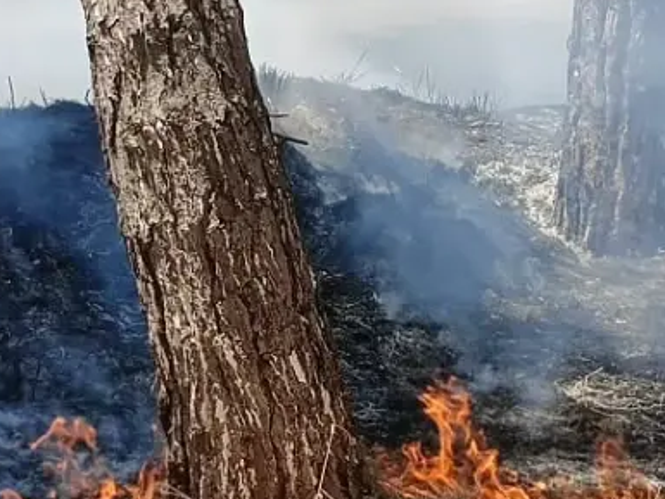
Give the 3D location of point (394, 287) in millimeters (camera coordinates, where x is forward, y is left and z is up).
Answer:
(7962, -297, -188)

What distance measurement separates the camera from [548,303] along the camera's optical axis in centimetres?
814

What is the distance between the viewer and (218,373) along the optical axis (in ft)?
16.1

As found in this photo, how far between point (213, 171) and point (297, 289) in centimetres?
46

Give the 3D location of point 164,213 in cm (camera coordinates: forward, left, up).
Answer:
(483, 51, 11)

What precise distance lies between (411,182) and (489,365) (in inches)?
86.2

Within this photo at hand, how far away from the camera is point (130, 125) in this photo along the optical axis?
191 inches

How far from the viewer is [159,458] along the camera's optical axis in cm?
546

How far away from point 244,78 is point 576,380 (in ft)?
8.83

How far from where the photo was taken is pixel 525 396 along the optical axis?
22.3ft

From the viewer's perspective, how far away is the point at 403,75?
14857mm

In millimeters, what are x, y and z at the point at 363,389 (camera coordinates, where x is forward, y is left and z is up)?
(6759, -123, -587)

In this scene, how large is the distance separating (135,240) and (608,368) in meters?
2.91

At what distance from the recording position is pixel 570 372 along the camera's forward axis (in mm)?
7102

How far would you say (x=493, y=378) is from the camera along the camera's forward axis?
7.02 m

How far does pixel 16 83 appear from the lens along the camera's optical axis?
15.2 metres
